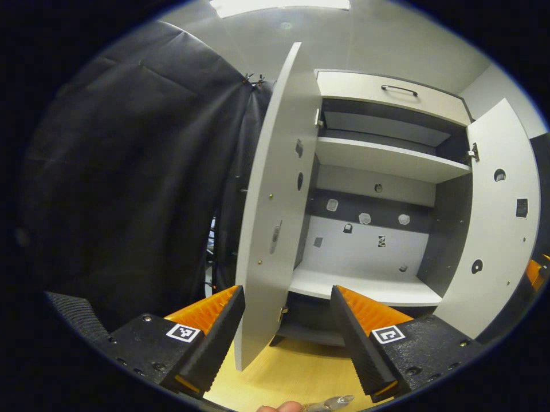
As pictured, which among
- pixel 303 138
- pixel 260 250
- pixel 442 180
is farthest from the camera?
pixel 442 180

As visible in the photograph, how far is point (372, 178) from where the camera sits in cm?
60.2

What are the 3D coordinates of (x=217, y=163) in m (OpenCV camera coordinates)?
(-0.214, -0.178, 0.637)

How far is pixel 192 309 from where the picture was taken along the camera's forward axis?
0.093 metres

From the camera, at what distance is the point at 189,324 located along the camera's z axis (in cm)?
7.6

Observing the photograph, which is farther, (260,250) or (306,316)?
(306,316)

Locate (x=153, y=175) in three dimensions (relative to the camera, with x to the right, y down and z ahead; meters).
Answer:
(-0.339, -0.097, 0.421)

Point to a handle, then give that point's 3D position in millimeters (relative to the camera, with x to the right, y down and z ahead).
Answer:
[399,90], at (361, -404, 345)

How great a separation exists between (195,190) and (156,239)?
0.742ft

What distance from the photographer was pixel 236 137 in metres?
0.666

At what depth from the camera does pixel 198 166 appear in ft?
1.862

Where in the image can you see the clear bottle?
[333, 402]

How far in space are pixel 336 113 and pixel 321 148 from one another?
181mm

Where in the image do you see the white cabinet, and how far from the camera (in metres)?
(382,157), 0.448 metres

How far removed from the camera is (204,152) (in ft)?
1.880

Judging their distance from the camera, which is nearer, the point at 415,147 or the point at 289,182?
the point at 289,182

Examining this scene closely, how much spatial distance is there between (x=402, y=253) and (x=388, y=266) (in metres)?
0.075

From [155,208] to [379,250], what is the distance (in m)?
0.755

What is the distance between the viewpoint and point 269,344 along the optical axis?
42.2cm

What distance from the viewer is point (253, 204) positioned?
19.2cm
